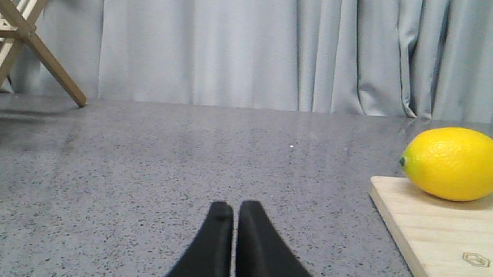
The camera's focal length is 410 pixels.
Question: Is the gripper more to the left than the lemon is?
Answer: yes

Question: How far forward along the gripper's pointing direction does the lemon sit relative to the gripper's fingertips? Answer in centimeters. Leave out the unit.
Answer: 21

